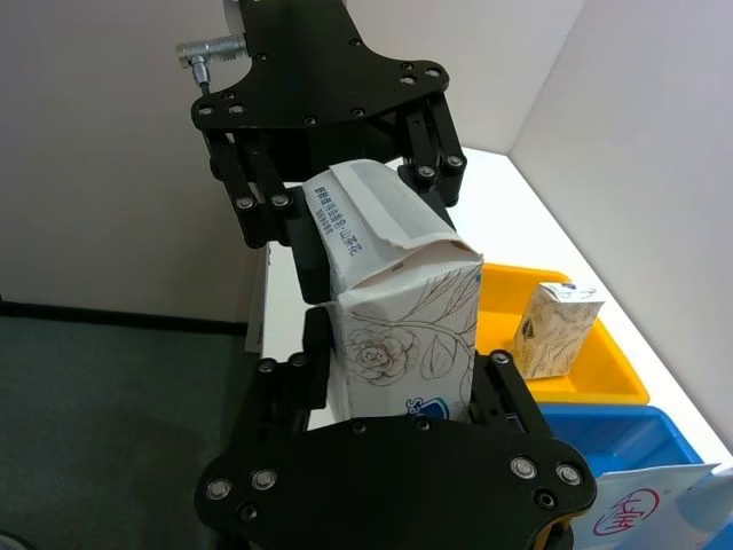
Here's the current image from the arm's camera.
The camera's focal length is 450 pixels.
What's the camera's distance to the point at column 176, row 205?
1.027 m

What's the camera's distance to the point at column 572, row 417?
0.385 m

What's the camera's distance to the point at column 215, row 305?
1.242 m

